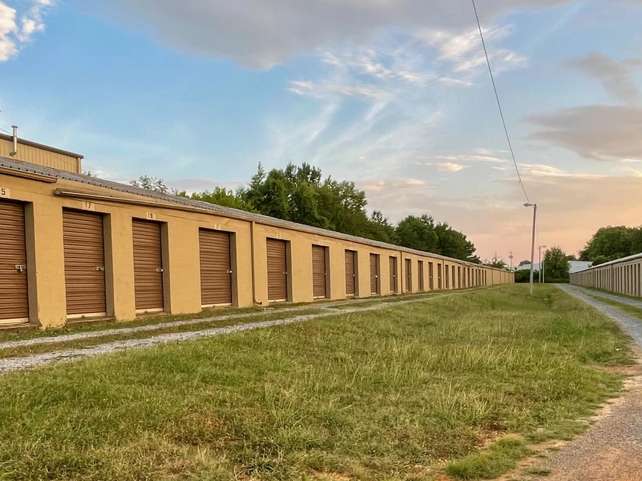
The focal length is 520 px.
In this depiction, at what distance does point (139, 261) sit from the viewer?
1506cm

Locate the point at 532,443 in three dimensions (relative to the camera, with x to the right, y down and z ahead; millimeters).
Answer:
(2112, 2032, 5174)

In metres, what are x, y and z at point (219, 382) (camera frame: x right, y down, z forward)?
(-1.33, 1.86, 6.75)

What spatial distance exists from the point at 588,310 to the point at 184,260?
18.8 metres

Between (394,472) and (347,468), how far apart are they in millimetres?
400

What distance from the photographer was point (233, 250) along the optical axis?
62.1ft

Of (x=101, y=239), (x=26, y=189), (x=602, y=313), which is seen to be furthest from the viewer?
(x=602, y=313)

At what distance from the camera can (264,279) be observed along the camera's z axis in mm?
20649

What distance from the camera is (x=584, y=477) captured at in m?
4.19

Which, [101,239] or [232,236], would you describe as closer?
[101,239]

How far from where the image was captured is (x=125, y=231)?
14296 millimetres

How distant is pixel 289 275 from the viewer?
22.9m

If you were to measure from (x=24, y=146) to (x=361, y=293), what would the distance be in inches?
758

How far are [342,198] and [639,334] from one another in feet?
191

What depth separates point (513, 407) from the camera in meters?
6.36

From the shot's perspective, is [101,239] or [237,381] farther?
[101,239]

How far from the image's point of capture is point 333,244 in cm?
2768

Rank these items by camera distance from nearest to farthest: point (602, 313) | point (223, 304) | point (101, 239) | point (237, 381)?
point (237, 381) → point (101, 239) → point (223, 304) → point (602, 313)

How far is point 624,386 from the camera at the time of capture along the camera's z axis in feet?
25.5

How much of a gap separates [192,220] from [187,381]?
1094 cm

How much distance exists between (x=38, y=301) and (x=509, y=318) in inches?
588

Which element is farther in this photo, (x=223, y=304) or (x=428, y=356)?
(x=223, y=304)

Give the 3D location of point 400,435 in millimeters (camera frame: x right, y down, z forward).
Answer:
(802, 1966, 5206)
